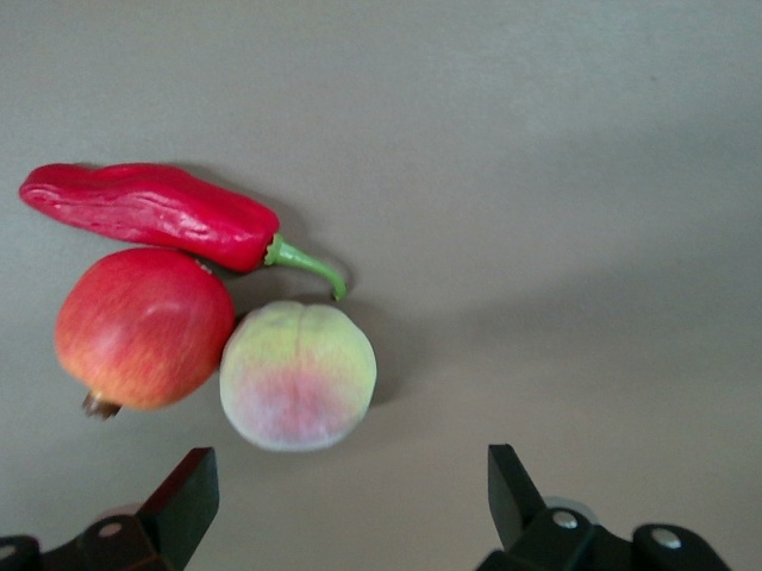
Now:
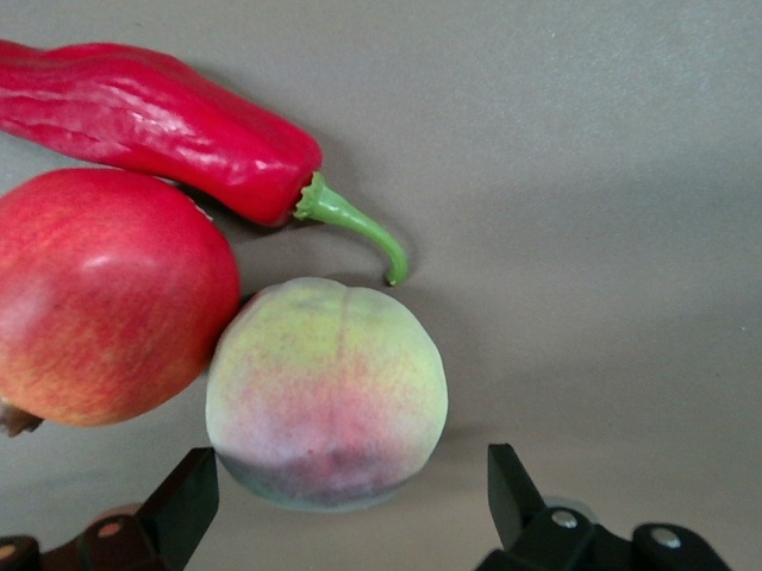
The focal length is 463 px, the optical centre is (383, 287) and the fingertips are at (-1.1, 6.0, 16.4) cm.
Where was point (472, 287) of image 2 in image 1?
[393, 295]
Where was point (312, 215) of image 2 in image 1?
[276, 262]
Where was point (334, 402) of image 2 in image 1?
[295, 381]
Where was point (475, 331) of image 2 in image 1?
[399, 323]
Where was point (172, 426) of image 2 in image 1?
[199, 406]
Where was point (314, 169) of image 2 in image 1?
[274, 232]
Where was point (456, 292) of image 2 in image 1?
[383, 298]
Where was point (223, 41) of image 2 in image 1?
[205, 147]
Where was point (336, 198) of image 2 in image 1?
[291, 249]
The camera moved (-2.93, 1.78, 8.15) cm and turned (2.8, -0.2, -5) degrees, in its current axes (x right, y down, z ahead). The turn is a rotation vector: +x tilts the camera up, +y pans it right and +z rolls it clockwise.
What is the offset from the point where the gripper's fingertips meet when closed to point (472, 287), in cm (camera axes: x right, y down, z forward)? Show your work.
Same point in image 1: (393, 295)
Lens distortion: small
Without the rotation = (393, 295) rotated by (-2.8, 0.2, 5) degrees = (393, 319)
Disparity in x = 393 - 472 = -79 px
Pixels from centre = 393 - 383 = 10 px
Depth = (focal length * move right - pixels from centre * move ahead) / disparity = (463 * (-2.93) - 10 * 8.15) / (-79) = (-1356.59 - 81.5) / (-79) = -1438.09 / (-79) = 18.2 cm
Right of the camera = (x - centre x) * depth / focal length = (472 - 383) * 18.2 / 463 = 3.5 cm
Down from the camera = (y - centre y) * depth / focal length = (287 - 287) * 18.2 / 463 = 0.0 cm
From the fingertips = (right, down, depth) - fingertips = (3.5, 0.0, 18.2) - (-1.1, 6.0, 16.4) = (4.6, -6.0, 1.8) cm
Between the fingers? no
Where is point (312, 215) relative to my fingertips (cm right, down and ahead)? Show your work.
Same point in image 1: (276, 262)
Lens distortion: small
Without the rotation = (276, 262) rotated by (-2.8, 0.2, 5) degrees = (279, 276)
Disparity in y = 276 - 215 = 61 px
Pixels from centre = 276 - 287 = -11 px
Depth = (focal length * move down - pixels from centre * move ahead) / disparity = (463 * 1.78 - (-11) * 8.15) / 61 = (824.14 - (-89.65)) / 61 = 913.79 / 61 = 15.0 cm
Right of the camera = (x - centre x) * depth / focal length = (312 - 383) * 15.0 / 463 = -2.3 cm
Down from the camera = (y - centre y) * depth / focal length = (215 - 287) * 15.0 / 463 = -2.3 cm
From the fingertips = (right, down, depth) - fingertips = (-2.3, -2.3, 15.0) - (-1.1, 6.0, 16.4) = (-1.2, -8.3, -1.4) cm
Between the fingers? no
